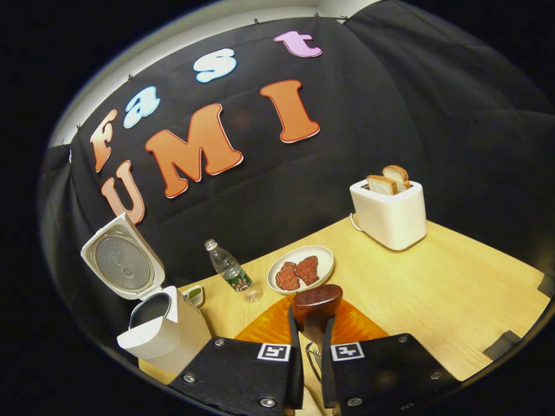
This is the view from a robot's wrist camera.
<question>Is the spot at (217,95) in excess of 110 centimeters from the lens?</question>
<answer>No</answer>
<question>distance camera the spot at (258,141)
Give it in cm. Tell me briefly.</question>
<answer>The depth of the spot at (258,141) is 64.7 centimeters.</answer>
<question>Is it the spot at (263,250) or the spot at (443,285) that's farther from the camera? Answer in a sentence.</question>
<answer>Of the pair the spot at (263,250) and the spot at (443,285), the one farther out is the spot at (263,250).</answer>
